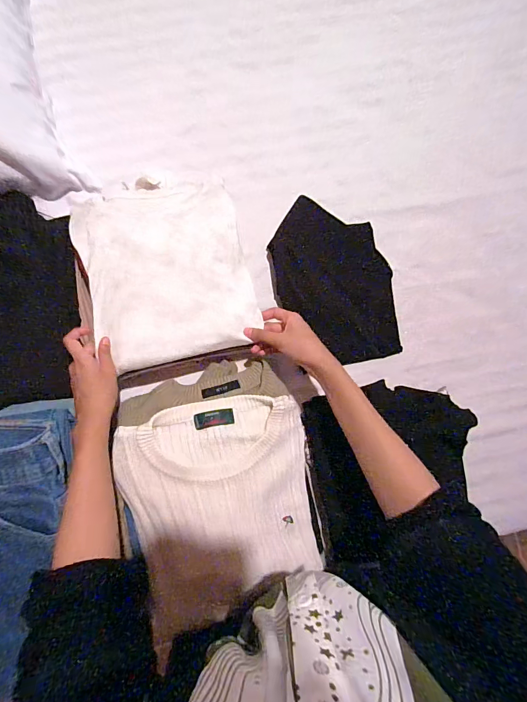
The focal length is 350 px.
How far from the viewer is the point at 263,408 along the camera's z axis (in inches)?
18.75

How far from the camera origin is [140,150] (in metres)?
0.58

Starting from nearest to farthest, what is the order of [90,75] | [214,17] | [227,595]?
[227,595] < [90,75] < [214,17]

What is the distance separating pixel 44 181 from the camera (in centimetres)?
50.3

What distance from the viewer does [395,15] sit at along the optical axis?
0.64m

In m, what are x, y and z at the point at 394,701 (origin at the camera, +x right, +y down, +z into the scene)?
(0.071, 0.193, 0.195)

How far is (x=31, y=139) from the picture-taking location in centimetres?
47.5

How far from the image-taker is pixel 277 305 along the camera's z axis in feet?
1.84

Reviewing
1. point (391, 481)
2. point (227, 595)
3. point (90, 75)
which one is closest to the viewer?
point (391, 481)

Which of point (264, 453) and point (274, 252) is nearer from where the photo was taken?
point (264, 453)

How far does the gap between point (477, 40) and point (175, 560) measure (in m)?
0.97

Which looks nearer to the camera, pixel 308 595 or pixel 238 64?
pixel 308 595

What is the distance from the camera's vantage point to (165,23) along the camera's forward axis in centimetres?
59.2

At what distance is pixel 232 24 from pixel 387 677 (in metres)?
0.86

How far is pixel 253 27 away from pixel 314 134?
223mm

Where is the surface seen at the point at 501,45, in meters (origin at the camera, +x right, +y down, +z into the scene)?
(0.410, -0.531, 0.658)

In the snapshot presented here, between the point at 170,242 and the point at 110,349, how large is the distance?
6.54 inches

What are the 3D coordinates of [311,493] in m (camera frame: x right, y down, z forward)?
(0.070, 0.214, 0.527)

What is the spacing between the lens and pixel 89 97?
1.826 feet

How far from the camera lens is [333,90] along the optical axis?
1.986 ft

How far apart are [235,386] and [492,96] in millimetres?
669

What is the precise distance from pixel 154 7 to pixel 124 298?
52.0 cm

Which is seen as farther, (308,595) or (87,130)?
(87,130)
